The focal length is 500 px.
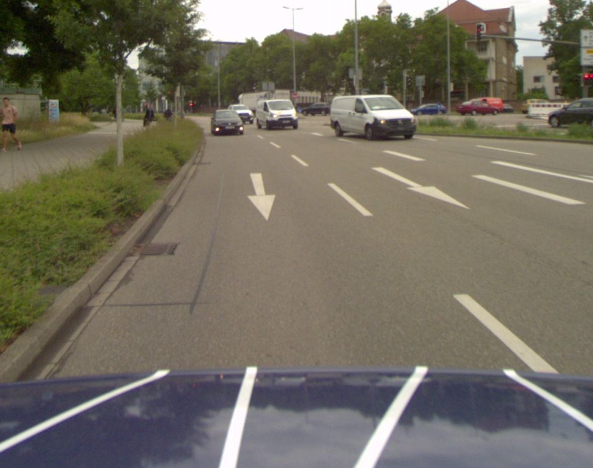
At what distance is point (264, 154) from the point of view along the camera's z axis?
1729 cm

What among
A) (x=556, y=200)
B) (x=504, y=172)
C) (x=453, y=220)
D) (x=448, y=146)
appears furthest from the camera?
(x=448, y=146)

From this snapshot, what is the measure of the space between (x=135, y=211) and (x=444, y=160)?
31.8 feet

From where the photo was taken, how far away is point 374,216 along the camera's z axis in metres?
7.76

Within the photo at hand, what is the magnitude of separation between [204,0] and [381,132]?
29.3 feet

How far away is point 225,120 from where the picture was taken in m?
27.2

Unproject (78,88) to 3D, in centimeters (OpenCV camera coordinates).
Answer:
(-2314, -1501, 4940)

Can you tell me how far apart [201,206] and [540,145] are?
13.1 m

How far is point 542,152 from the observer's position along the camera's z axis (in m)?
15.1

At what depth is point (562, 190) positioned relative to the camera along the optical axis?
9415 mm

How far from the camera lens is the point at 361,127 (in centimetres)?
2073

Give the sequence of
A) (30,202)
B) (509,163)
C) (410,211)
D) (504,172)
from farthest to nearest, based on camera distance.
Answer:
(509,163), (504,172), (410,211), (30,202)

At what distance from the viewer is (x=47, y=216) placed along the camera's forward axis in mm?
5476

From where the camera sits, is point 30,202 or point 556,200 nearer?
point 30,202

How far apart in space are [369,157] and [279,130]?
17221mm

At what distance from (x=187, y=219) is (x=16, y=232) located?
10.2ft

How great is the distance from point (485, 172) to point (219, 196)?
6246 mm

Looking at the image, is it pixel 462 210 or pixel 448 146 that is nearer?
pixel 462 210

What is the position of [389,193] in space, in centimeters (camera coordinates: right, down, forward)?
(167, -78, 953)

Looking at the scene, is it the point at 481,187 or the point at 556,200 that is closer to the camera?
the point at 556,200

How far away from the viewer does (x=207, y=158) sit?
16363 millimetres

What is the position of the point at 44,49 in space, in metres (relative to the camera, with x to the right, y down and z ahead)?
(-10.88, -7.75, 19.62)

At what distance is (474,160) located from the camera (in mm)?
13831
